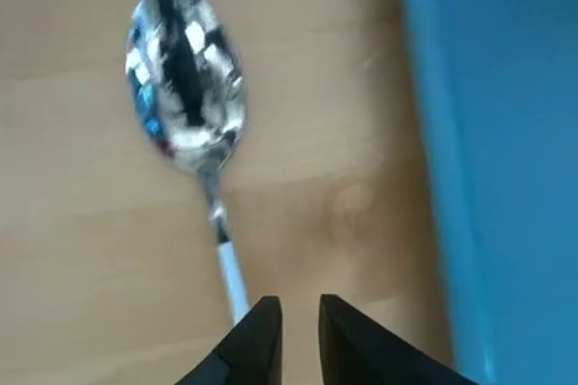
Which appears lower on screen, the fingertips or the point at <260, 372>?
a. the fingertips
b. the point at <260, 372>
b
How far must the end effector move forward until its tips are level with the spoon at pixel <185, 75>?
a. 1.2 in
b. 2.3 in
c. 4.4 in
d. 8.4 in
b
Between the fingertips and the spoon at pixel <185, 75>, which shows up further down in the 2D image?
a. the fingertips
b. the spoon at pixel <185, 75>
a
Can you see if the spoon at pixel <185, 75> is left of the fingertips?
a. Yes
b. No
a
